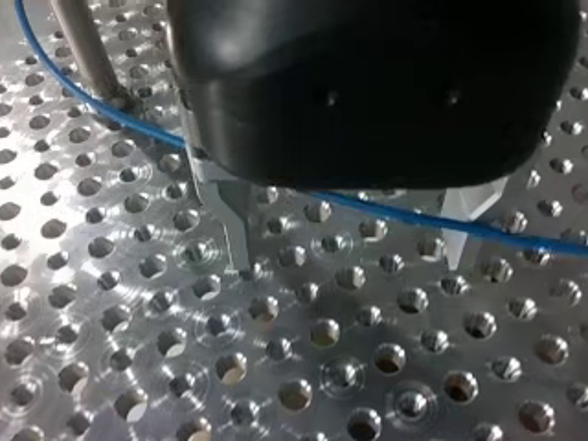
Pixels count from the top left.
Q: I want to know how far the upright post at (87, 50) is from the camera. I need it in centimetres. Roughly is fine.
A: about 21 centimetres
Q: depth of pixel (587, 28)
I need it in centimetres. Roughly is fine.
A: about 24 centimetres
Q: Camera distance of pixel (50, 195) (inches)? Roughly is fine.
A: about 8 inches
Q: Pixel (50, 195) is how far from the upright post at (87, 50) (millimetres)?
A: about 54 millimetres
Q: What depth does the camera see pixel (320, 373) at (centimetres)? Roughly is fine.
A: about 16 centimetres
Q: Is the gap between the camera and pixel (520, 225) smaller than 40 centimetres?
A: yes
